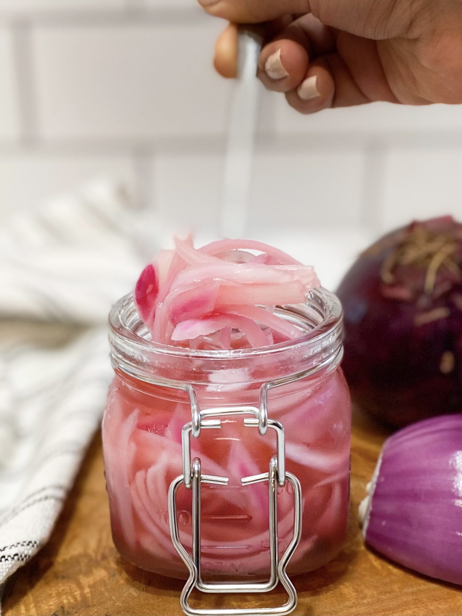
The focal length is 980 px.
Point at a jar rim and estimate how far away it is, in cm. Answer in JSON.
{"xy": [310, 337], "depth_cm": 37.6}
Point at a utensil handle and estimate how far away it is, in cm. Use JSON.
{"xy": [249, 49], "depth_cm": 48.0}
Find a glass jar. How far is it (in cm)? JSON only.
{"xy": [228, 446], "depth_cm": 36.6}
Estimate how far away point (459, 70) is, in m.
0.433
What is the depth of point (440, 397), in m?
0.461
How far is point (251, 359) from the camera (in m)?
0.365
